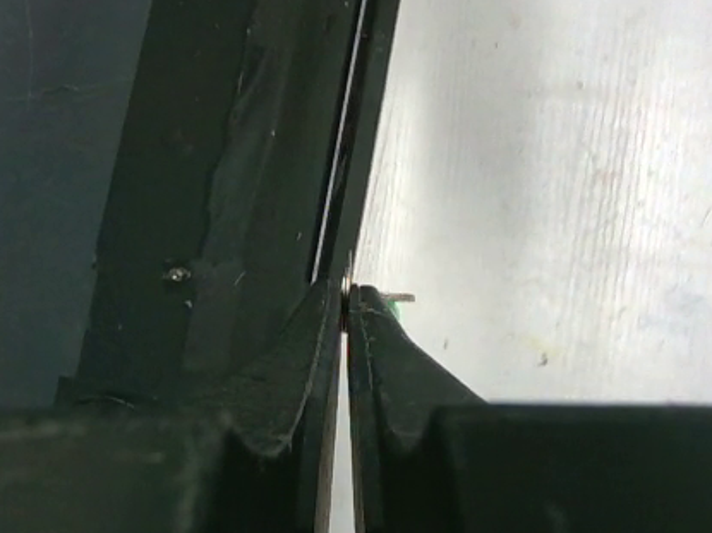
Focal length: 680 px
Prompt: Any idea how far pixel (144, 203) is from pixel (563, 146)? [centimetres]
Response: 24.3

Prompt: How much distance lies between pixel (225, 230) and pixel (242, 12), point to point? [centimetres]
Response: 13.6

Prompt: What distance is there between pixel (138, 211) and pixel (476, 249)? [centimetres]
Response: 20.0

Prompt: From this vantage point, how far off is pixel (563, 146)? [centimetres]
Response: 35.9

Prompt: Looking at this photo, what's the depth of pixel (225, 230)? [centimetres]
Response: 39.1

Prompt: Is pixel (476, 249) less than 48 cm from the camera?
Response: yes

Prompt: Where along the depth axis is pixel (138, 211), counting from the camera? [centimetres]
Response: 40.3

